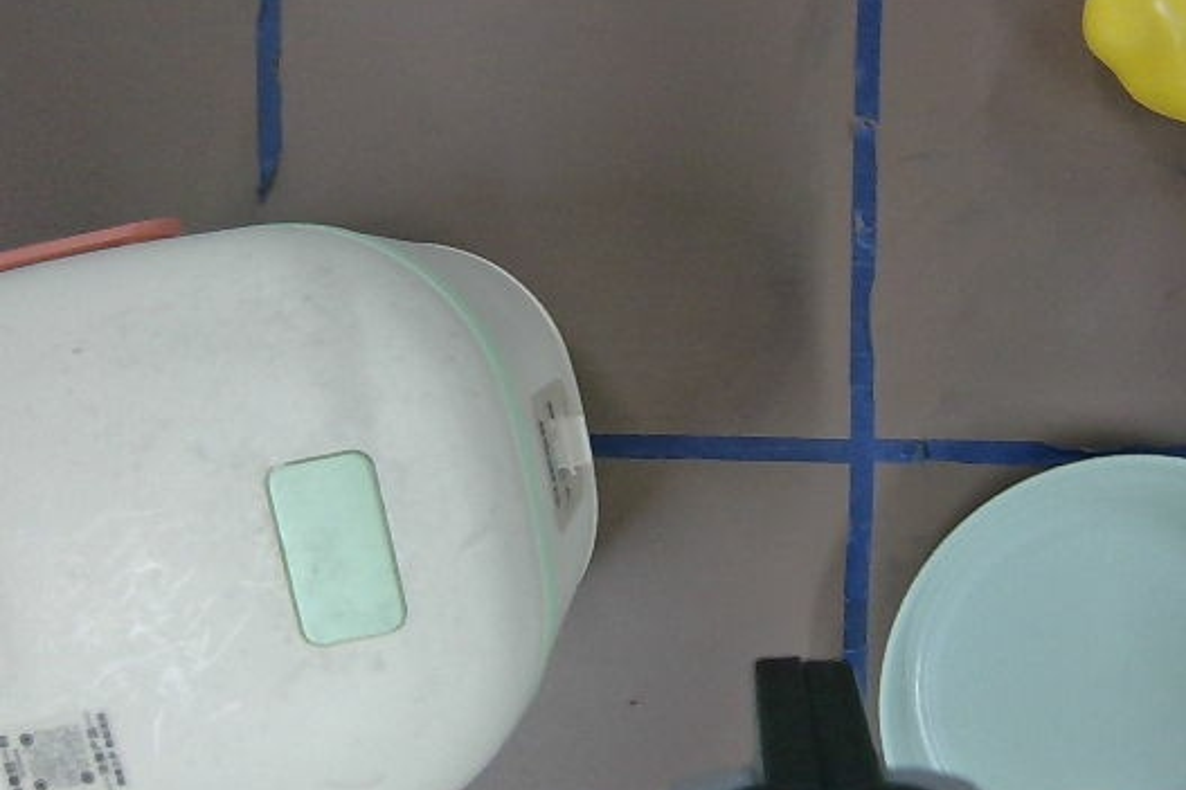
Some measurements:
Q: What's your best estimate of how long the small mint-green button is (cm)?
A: Best guess, 4.5 centimetres.
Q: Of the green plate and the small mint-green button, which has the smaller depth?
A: The small mint-green button is in front.
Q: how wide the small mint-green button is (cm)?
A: It measures about 2.5 centimetres.
